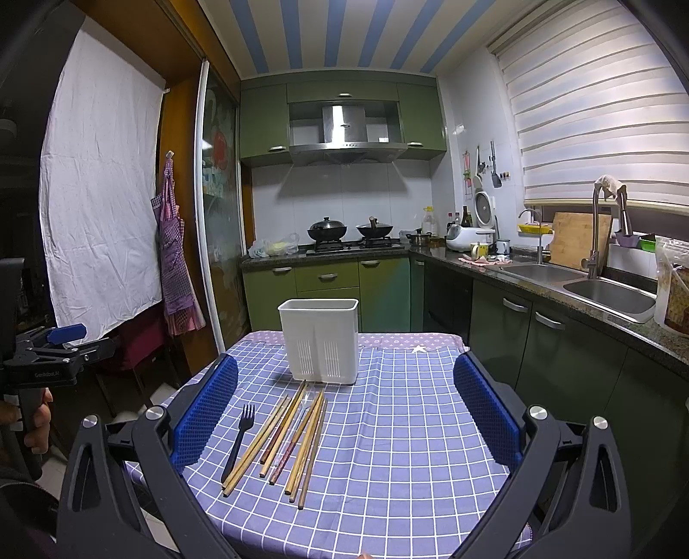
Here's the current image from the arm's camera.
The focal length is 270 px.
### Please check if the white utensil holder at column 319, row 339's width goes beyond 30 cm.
No.

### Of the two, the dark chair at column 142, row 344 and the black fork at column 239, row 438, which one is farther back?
dark chair

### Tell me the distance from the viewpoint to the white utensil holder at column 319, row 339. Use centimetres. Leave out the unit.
48.3

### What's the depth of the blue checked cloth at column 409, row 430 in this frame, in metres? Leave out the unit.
0.355

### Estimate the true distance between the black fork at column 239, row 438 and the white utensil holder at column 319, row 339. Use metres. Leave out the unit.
0.232

